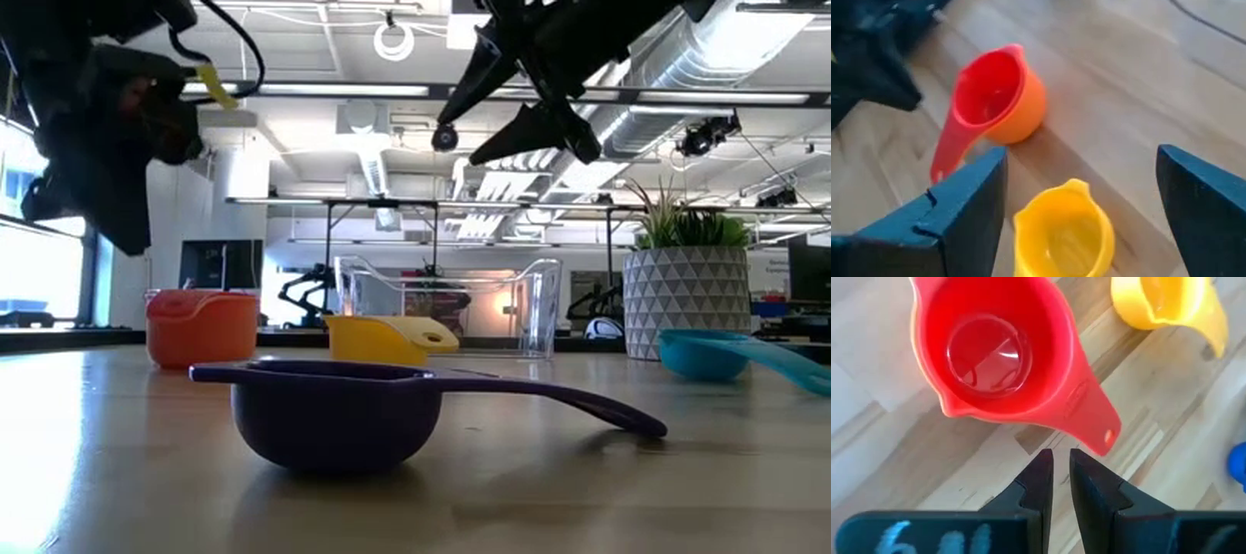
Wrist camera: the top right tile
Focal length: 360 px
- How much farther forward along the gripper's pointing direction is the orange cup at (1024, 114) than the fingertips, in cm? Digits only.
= 20.7
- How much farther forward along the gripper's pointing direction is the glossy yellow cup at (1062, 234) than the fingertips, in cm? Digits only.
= 14.2
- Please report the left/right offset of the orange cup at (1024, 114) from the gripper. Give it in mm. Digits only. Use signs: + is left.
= +36
